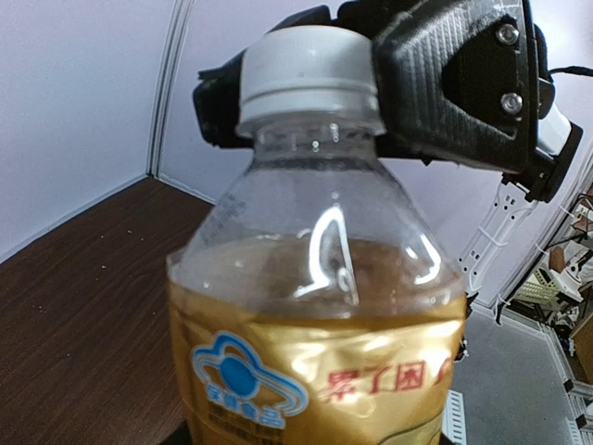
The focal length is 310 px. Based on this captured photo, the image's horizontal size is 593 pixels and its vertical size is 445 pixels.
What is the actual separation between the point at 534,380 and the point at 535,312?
361 mm

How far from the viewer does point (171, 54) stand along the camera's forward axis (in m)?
0.627

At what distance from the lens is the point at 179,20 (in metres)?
0.585

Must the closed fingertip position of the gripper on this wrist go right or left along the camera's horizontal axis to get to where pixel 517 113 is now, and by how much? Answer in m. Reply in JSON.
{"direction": "right", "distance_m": 0.064}

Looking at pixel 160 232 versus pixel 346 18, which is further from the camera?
pixel 160 232

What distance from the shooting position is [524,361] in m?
0.580

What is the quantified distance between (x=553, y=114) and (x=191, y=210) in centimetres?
69.4

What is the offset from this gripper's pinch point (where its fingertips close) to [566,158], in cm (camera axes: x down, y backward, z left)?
(-15.3, -21.7, -35.2)

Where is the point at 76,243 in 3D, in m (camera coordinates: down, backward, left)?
(0.021, -0.473, 0.423)

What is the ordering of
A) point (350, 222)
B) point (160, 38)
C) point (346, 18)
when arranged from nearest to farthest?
point (350, 222), point (346, 18), point (160, 38)

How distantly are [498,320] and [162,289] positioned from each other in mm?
781

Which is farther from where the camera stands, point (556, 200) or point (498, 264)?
point (498, 264)

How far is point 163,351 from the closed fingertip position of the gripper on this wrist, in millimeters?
365

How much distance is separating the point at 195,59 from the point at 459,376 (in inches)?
35.10

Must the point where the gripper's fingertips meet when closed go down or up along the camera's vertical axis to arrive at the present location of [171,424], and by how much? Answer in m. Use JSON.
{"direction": "down", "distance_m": 0.176}

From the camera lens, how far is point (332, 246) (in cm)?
5.5

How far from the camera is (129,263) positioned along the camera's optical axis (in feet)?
1.602

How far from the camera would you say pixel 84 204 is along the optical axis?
0.573m

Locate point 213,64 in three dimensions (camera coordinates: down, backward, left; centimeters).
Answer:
(-39.2, -63.8, 21.3)

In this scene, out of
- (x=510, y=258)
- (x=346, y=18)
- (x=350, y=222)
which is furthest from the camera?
(x=510, y=258)

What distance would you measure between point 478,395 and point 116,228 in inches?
30.44

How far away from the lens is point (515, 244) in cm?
63.8

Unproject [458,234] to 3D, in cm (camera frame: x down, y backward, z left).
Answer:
(0.5, -68.0, -36.4)

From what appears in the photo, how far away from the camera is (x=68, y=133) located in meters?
0.461

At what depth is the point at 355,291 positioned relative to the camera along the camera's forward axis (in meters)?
0.053
